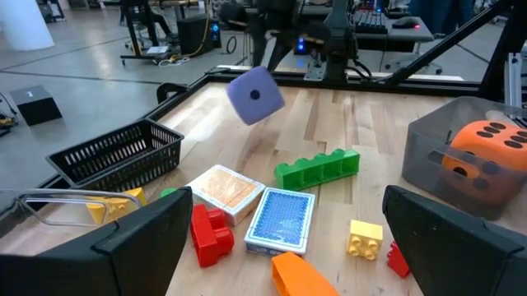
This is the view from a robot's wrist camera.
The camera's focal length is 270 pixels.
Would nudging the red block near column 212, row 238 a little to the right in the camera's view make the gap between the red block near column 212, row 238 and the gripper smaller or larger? Smaller
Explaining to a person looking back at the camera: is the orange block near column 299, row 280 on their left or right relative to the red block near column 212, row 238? Left
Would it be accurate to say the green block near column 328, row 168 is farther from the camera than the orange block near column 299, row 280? Yes
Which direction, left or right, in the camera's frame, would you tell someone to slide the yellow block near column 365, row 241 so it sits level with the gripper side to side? Left
